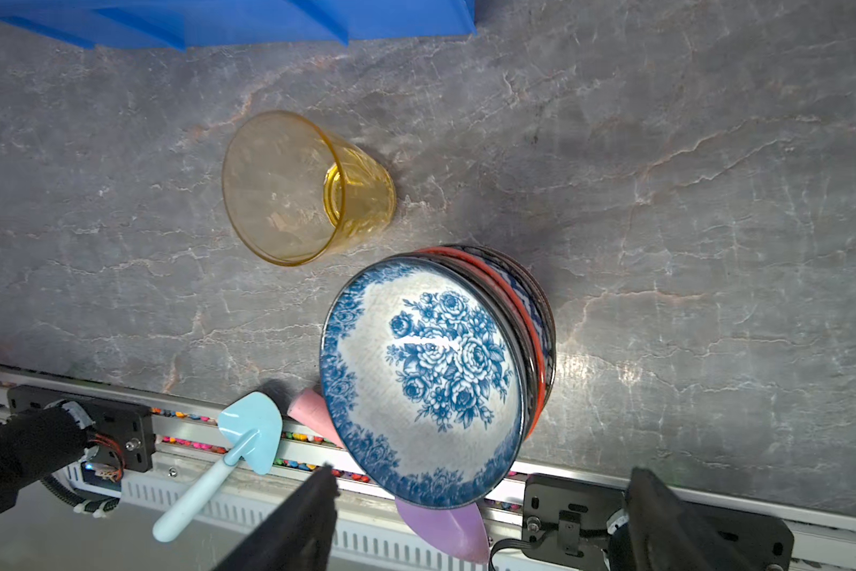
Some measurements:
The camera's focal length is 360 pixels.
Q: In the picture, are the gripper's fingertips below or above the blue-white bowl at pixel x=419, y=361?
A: below
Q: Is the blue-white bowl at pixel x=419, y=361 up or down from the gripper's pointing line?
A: down
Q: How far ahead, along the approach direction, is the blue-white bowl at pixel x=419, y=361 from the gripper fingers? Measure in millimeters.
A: 123mm
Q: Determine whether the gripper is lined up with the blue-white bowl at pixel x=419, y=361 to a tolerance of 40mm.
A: nope
